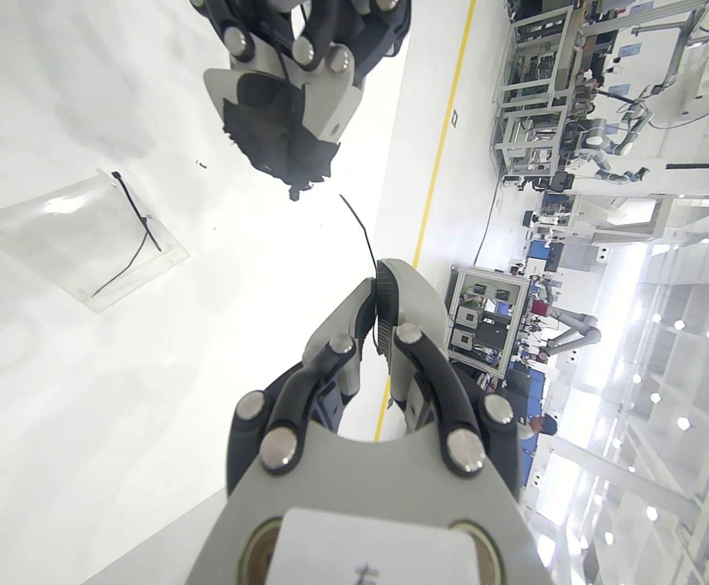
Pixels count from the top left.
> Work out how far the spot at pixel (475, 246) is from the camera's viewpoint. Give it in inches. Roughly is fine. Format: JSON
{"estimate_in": 153}
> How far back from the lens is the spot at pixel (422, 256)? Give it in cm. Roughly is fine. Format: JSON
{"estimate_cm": 248}
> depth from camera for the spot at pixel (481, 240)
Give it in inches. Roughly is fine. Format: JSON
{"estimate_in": 158}
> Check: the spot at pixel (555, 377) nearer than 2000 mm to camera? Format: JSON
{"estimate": false}
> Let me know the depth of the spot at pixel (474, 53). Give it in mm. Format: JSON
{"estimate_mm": 2408}
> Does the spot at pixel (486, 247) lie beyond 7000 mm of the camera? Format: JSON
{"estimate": false}
